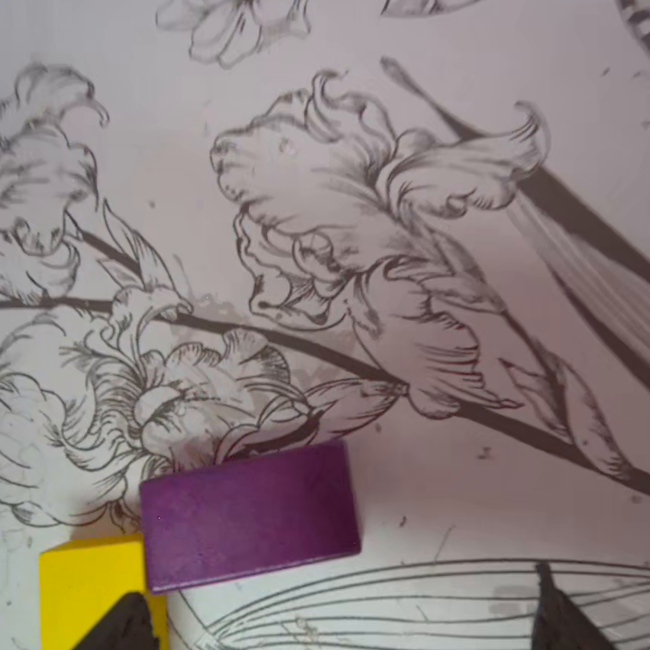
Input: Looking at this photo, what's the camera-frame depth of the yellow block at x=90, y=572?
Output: 14.2 centimetres
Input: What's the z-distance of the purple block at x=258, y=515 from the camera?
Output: 14.2 centimetres
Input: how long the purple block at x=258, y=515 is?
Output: 5.9 centimetres
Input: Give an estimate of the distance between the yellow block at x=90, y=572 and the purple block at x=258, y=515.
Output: 4.9 centimetres
